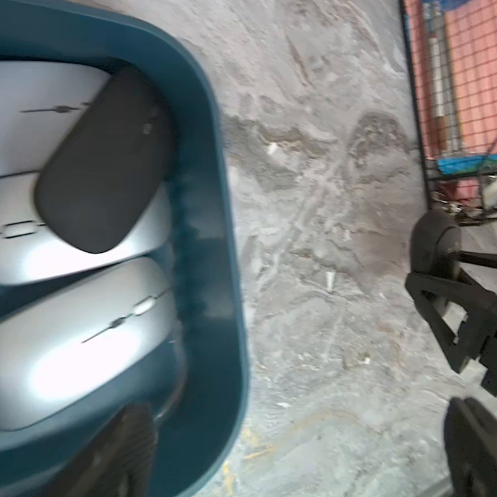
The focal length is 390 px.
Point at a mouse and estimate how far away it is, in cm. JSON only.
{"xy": [72, 340], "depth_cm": 21.5}
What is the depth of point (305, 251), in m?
0.363
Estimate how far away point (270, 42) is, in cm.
36.4
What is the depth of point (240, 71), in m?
0.339
